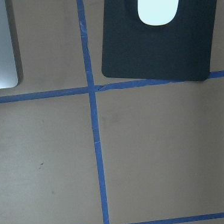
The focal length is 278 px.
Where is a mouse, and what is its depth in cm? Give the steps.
Position in the image: (158, 10)
Opposite edges: (137, 12), (176, 12)
Apparent size = 176 − 137 = 39 px
Actual size ≈ 5.6 cm
Depth = focal length × actual size / apparent size = 278 × 5.6 / 39 = 39.9 cm
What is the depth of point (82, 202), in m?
0.471
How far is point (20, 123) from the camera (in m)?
0.438
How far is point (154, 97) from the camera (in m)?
0.437
